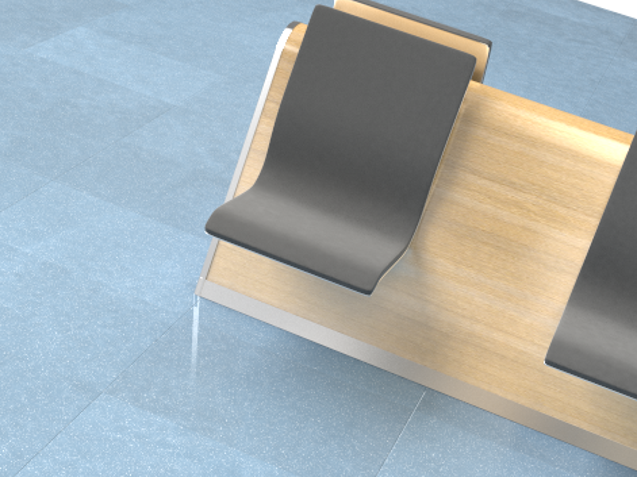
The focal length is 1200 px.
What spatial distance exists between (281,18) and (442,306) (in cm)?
325

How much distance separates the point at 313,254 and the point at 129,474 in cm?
77

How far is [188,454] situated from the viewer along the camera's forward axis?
9.73 ft

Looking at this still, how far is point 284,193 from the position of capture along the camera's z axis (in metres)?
3.53

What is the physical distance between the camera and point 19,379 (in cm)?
308

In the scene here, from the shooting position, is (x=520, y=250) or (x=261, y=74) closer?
(x=520, y=250)

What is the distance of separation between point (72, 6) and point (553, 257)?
323 cm

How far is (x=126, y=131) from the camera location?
464cm

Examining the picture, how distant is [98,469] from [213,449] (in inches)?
12.4

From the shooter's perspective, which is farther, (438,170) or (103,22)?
(103,22)

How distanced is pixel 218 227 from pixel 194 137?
1563 mm

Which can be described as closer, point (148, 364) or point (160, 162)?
point (148, 364)

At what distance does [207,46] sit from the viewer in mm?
5730

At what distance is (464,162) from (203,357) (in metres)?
0.93

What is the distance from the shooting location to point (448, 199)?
3482mm

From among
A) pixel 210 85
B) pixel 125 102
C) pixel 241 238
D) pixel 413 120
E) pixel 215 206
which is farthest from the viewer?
pixel 210 85

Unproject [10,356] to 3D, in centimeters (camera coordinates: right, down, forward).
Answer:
(-82, 31, 316)

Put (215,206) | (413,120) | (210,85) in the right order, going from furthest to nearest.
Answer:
1. (210,85)
2. (215,206)
3. (413,120)

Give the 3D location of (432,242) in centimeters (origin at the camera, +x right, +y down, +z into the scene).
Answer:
(33, 1, 350)

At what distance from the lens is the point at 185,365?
3.32m

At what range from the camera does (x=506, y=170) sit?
11.3 ft

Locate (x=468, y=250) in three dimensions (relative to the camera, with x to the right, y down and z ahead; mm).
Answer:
(431, 37, 3475)

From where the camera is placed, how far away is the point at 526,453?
3.33 m
